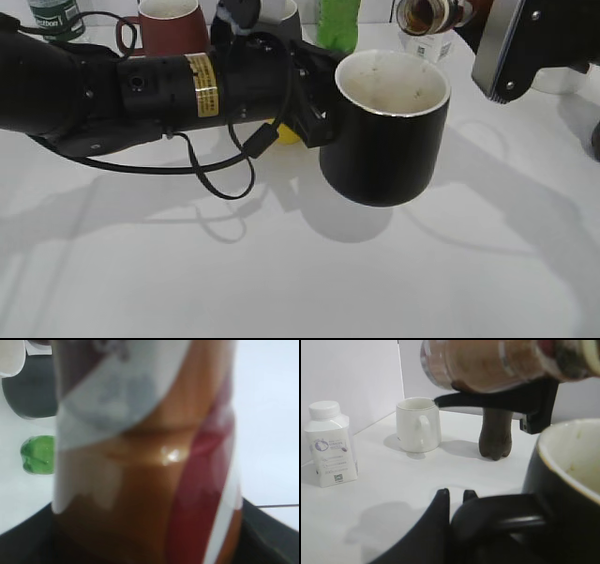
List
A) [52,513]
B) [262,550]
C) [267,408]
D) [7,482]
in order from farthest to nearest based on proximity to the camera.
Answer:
[267,408], [7,482], [52,513], [262,550]

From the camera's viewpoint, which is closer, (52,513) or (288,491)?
(52,513)

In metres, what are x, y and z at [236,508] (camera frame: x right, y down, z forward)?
(0.032, 0.021, 0.087)

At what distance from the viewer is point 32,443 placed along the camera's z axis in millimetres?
295

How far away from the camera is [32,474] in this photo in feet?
0.993

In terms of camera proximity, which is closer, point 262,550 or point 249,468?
point 262,550

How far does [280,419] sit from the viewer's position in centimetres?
42.7

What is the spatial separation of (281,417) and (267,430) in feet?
0.107

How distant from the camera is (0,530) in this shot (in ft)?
0.812

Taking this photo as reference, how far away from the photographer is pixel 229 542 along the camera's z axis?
84 millimetres

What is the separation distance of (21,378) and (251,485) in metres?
0.423

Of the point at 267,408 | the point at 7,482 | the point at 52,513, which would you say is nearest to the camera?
the point at 52,513

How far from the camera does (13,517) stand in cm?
26.8

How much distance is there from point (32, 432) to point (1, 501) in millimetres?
98

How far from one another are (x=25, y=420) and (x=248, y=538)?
0.997 feet

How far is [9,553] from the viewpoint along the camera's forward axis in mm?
61

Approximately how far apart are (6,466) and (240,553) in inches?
10.52

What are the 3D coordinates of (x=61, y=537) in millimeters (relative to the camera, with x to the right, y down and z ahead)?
(-28, 27, 75)

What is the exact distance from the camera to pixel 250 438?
442 millimetres

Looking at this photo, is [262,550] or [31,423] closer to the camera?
[262,550]

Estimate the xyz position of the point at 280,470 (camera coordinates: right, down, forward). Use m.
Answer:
(0.248, 0.035, 0.447)

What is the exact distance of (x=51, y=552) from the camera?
69 mm

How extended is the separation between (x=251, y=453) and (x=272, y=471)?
2.11 inches
